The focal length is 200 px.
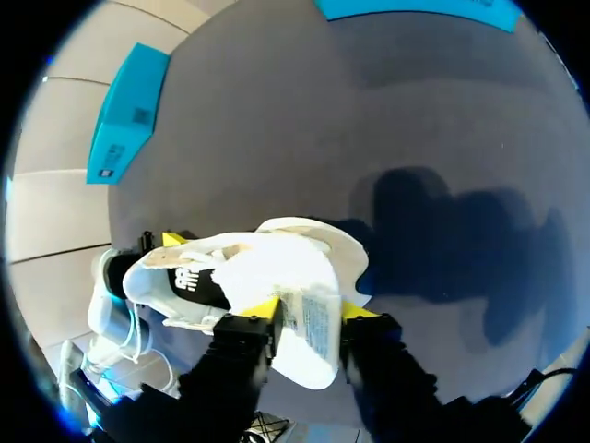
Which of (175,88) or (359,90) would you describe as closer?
(359,90)

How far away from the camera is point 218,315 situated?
187 mm

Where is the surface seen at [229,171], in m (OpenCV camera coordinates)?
(-0.096, -0.069, 0.217)

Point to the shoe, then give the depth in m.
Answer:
[189,278], 0.209 m

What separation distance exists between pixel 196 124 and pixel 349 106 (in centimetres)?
23.1

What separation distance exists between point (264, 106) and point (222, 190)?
0.377ft

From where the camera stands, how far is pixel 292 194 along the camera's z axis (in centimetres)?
19.1

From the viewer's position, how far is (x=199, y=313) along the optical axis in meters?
0.19

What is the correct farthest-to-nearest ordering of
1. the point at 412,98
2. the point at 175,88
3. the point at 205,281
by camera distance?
the point at 175,88
the point at 205,281
the point at 412,98

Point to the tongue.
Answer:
(309,323)

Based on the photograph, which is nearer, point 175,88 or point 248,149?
point 248,149

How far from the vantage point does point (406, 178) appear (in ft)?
0.50

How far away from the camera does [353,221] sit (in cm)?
17.4

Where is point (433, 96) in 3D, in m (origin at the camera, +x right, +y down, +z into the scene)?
(0.126, -0.130, 0.129)

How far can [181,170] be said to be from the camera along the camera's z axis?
10.01 inches

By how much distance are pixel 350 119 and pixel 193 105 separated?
26.8 centimetres

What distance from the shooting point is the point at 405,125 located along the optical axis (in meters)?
0.15

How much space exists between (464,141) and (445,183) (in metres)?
0.05

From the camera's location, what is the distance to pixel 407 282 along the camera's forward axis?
6.30 inches
